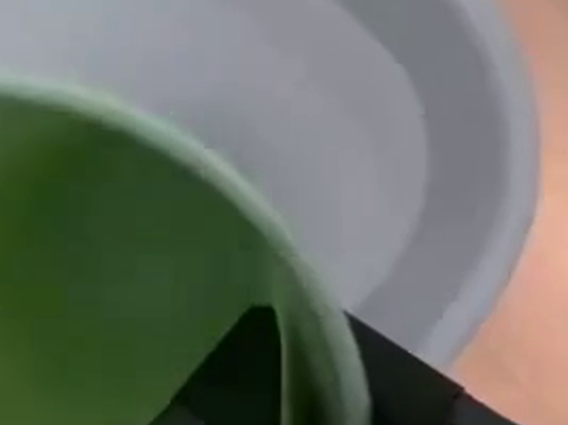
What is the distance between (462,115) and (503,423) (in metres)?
0.133

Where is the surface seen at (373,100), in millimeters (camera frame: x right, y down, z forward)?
(25, -31, 196)

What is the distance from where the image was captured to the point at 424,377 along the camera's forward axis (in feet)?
0.268

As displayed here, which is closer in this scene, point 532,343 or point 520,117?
point 520,117

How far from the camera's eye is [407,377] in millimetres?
81

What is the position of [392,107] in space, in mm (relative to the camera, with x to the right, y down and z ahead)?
(30, -29, 197)

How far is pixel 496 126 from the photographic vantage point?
189 millimetres

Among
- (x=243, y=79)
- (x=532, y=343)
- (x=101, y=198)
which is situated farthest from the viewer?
(x=532, y=343)

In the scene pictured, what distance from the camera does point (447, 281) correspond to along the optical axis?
0.195 meters

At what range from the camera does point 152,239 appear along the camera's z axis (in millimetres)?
171

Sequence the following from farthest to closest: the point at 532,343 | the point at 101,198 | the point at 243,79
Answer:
the point at 532,343, the point at 243,79, the point at 101,198

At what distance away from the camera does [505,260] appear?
19.2cm

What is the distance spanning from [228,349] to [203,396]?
15 mm

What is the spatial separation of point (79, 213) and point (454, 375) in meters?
0.119

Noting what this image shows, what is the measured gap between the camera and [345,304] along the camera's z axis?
19.8cm

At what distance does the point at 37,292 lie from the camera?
0.164m

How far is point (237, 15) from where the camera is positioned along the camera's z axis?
186 millimetres

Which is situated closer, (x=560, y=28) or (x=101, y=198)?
(x=101, y=198)

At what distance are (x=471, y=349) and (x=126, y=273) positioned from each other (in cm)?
10.5

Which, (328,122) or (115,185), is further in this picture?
(328,122)

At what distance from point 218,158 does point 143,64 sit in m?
0.032

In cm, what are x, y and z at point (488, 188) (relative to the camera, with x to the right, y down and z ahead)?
(5.5, -0.7, 19.3)

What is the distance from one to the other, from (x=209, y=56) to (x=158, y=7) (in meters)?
0.018
